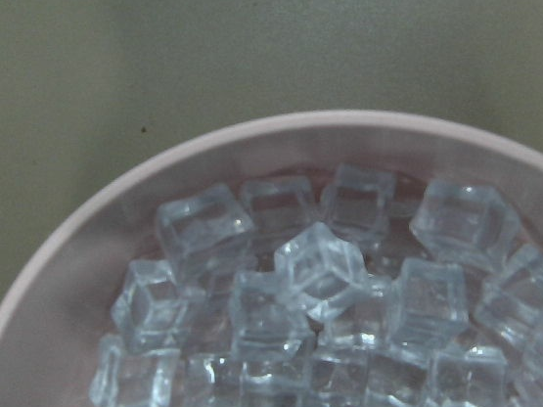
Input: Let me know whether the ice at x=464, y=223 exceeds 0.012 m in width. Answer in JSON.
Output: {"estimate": true}
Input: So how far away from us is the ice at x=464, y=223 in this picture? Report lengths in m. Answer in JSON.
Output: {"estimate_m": 0.135}
